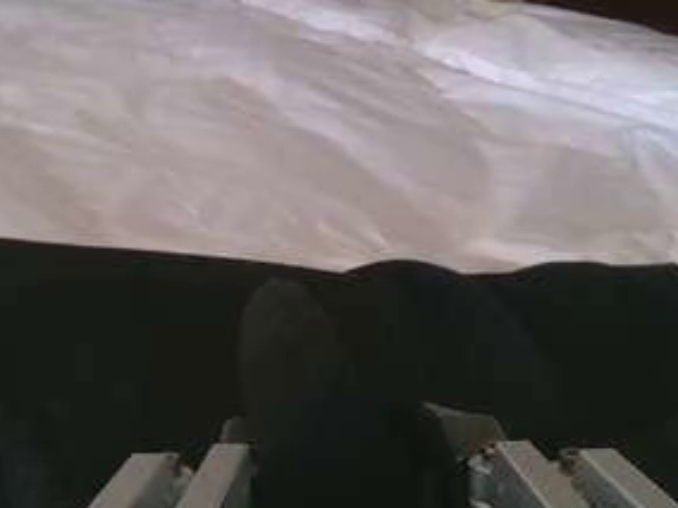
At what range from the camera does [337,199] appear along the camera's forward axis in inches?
27.17

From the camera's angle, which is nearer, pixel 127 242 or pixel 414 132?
pixel 127 242

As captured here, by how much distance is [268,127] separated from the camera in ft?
2.724

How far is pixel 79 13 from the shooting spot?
1217 millimetres

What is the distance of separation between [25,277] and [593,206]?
0.577 metres

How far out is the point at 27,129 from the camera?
68.5cm

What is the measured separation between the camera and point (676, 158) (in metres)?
1.008

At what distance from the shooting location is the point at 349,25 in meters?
1.542

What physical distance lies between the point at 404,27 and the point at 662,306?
109.7 centimetres

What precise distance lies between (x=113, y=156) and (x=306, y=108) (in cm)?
28.6

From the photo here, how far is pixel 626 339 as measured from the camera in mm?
448

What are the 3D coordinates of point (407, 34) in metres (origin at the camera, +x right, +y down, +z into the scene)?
(0.108, -0.348, 1.481)

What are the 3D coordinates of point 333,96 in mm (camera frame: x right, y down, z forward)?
(-6, -162, 964)

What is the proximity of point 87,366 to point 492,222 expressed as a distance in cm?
45.6

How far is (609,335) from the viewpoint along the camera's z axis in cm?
45.0

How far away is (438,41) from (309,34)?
0.198m

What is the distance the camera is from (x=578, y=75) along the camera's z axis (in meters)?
1.211

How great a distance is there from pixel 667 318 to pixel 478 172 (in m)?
0.394

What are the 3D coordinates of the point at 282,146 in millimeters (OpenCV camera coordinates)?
(-47, -90, 782)
